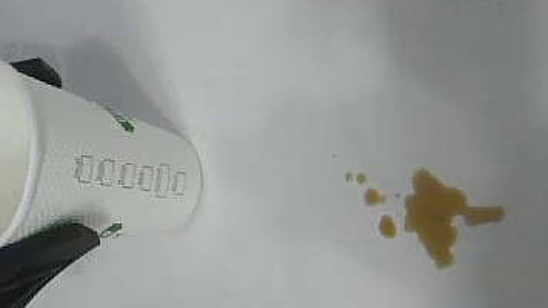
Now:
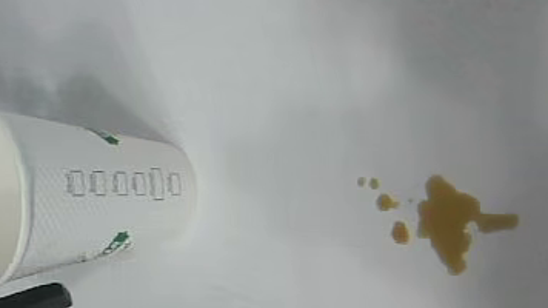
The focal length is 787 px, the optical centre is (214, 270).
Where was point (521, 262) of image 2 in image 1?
[507, 255]
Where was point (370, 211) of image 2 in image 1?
[357, 206]
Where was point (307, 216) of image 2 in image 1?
[295, 212]
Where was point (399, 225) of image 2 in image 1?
[386, 219]
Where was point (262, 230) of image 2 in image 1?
[251, 226]
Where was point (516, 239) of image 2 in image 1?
[502, 232]
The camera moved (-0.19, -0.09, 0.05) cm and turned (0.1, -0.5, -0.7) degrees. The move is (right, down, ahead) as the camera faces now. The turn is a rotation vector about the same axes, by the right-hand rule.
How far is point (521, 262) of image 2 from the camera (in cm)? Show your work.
In image 1: (507, 255)
Lens distortion: small
Corrected for the turn = (507, 255) rotated by (-0.1, 0.5, 0.7) degrees = (515, 260)
Shift in x = 515 - 521 = -6 px, too small to triangulate
Depth by eye ~ 28.9 cm
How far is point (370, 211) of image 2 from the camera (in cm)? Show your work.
In image 1: (357, 206)
Lens distortion: small
Corrected for the turn = (357, 206) rotated by (-0.1, 0.5, 0.7) degrees = (365, 209)
Shift in x = 365 - 370 = -5 px, too small to triangulate
Depth by eye ~ 33.3 cm
